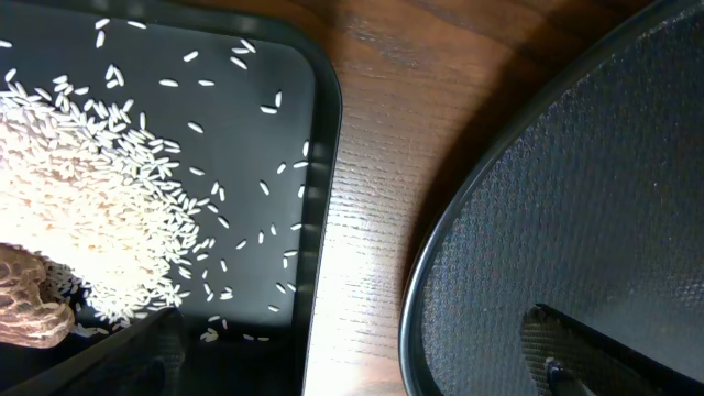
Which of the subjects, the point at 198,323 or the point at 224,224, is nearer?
the point at 224,224

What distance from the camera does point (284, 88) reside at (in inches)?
5.69

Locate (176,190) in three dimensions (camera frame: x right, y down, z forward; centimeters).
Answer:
(-8.1, -0.3, 16.1)

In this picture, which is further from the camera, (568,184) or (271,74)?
(568,184)

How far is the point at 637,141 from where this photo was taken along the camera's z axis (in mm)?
164

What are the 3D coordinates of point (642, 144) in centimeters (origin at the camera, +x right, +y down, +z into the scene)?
(13.5, -2.5, 16.5)

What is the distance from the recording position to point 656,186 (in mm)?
176

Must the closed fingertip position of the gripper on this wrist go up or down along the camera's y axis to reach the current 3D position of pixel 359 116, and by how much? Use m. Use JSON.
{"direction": "up", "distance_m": 0.069}

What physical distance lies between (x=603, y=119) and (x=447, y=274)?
0.341 ft

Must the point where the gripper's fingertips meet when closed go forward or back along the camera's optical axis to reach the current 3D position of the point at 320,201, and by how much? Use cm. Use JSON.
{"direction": "forward", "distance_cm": 6.4}

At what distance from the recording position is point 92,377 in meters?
0.062

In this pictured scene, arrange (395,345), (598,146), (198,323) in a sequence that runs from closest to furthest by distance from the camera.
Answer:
(598,146), (198,323), (395,345)

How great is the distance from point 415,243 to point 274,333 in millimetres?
97

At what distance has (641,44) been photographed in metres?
0.144

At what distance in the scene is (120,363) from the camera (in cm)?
6.9

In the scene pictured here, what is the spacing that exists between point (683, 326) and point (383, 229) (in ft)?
0.675

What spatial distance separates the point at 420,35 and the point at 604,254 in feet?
0.508

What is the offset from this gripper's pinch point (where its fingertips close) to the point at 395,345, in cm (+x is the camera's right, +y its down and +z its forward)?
(2.6, 5.7, 12.5)

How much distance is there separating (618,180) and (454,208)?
0.289 ft

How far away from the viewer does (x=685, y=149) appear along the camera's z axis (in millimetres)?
167

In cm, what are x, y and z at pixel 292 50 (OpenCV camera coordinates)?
(-2.4, -5.8, 13.8)

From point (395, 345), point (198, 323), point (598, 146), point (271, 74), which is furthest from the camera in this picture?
point (395, 345)

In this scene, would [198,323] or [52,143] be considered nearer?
[52,143]

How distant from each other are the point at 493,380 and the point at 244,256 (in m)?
0.181

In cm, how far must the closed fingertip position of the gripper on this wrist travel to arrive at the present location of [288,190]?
8.5

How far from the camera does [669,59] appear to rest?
0.148 meters

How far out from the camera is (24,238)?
0.160 meters
